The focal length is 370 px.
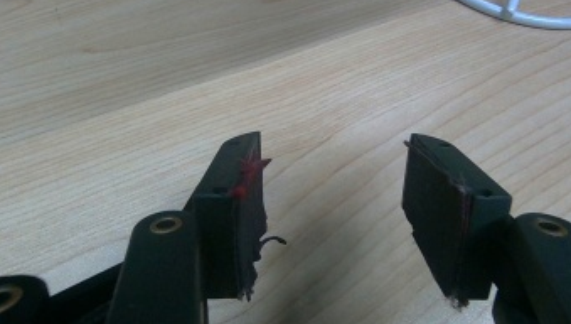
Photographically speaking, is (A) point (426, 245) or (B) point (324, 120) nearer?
(A) point (426, 245)

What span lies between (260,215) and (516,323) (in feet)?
0.195

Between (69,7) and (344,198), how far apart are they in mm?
170

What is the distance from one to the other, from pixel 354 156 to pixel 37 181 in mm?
119

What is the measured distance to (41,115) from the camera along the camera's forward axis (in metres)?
0.154

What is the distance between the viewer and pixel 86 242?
0.415 feet

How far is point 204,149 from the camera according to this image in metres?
0.146

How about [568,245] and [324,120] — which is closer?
[568,245]

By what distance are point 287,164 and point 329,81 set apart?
1.86 inches

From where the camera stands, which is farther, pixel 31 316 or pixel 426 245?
pixel 426 245

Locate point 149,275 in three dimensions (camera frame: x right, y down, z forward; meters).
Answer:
(-0.022, 0.018, 0.059)

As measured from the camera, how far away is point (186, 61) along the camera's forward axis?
17.0 cm

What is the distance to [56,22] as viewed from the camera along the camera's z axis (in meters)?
0.183

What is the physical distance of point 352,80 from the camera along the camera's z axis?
16.5 cm

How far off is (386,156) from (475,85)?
6.1 cm

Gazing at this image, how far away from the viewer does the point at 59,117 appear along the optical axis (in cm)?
15.3

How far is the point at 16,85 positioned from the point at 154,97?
6.1 cm

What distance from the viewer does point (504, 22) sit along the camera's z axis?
18.7 cm

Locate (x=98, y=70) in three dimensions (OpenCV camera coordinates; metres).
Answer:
(-0.084, -0.042, 0.167)

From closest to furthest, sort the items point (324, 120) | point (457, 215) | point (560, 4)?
point (457, 215) < point (324, 120) < point (560, 4)

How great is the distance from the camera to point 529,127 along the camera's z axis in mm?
152

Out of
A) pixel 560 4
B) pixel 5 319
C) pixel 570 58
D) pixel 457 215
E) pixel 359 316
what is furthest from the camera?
pixel 560 4

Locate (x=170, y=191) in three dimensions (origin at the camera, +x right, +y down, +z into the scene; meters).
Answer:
(-0.042, 0.011, 0.136)
